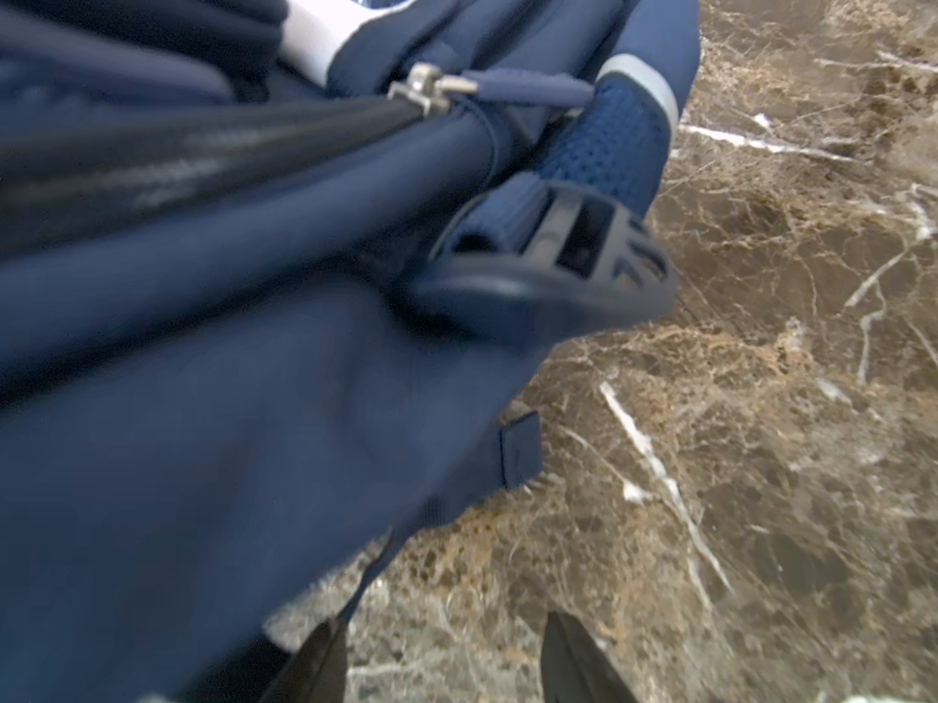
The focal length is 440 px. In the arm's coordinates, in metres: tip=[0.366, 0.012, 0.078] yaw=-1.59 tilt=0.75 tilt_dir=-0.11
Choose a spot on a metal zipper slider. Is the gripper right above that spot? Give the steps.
Metal zipper slider: at (498, 86)
Spot straight below the gripper: (431, 597)
Offset right in the image ~ 0.005 m
Offset up in the image ~ 0.097 m
Image right, in the arm's axes = (cos(yaw), sin(yaw)) = (cos(-1.59), sin(-1.59)) = (-0.019, -1.000)
Image up, in the arm's axes = (-sin(yaw), cos(yaw)) = (1.000, -0.019)
Move = offset right * image right + offset up * image up = 0.005 * (-0.019, -1.000) + 0.097 * (1.000, -0.019) = (0.097, -0.007) m
Goal = tip + move = (0.366, 0.012) + (0.097, -0.007) = (0.463, 0.005) m
Length of the move = sqrt(0.097**2 + (-0.007)**2) = 0.097 m
Lined up (within 0.02 m)? 0.097 >= 0.02, so no
